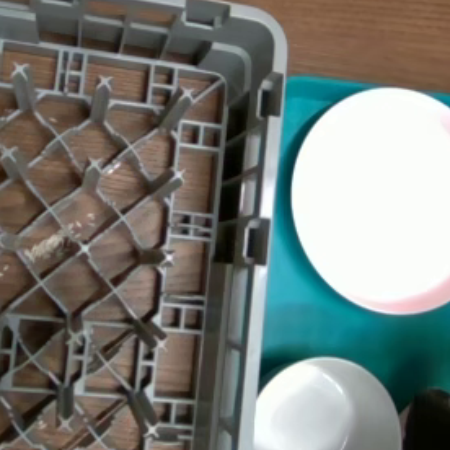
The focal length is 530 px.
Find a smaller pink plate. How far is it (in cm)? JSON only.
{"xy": [393, 185], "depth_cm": 45.1}
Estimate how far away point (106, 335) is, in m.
0.395
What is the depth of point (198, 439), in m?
0.386
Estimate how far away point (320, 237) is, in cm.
43.4
